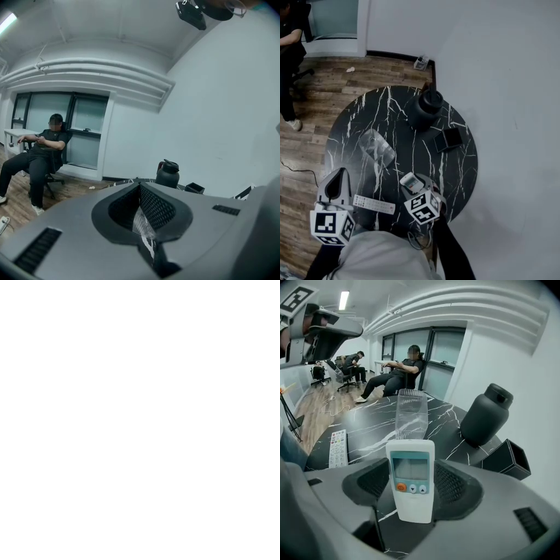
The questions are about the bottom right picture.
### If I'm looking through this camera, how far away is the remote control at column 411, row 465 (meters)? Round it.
0.08 meters

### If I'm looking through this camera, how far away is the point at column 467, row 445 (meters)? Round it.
0.29 meters

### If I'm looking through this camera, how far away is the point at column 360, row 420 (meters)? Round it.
0.27 meters

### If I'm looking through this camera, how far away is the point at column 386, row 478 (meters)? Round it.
0.08 meters

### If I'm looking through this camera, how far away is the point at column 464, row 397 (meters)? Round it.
1.35 meters

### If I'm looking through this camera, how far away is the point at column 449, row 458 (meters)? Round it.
0.23 meters

